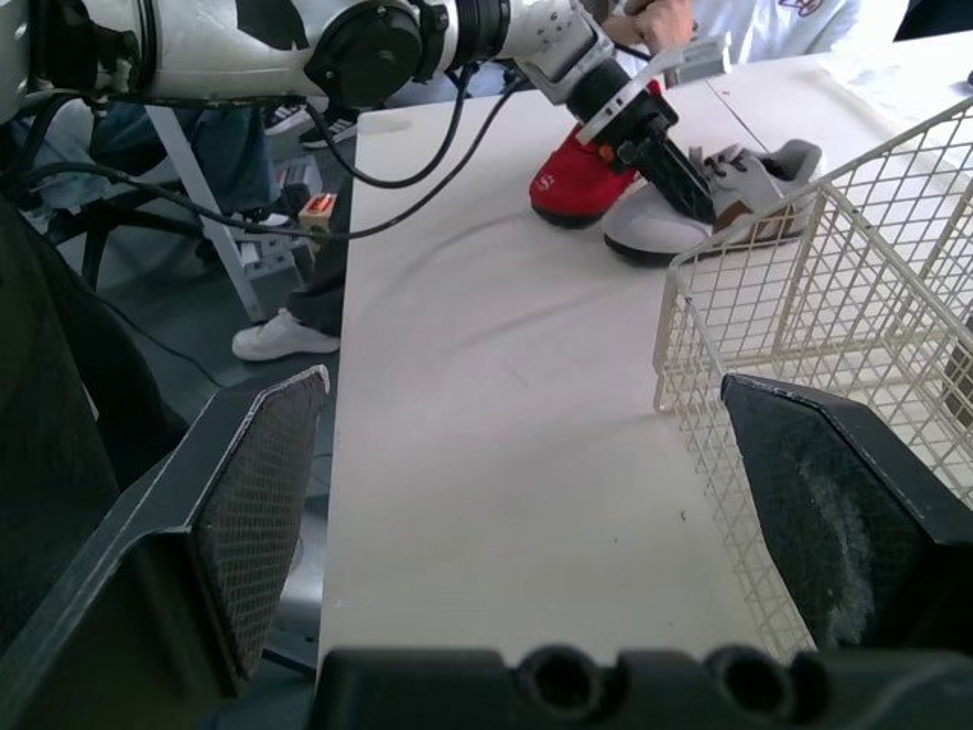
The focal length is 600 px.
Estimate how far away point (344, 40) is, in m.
0.323
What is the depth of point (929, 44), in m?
0.653
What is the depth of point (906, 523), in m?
0.060
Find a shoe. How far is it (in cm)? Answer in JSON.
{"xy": [282, 338], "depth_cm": 143.9}
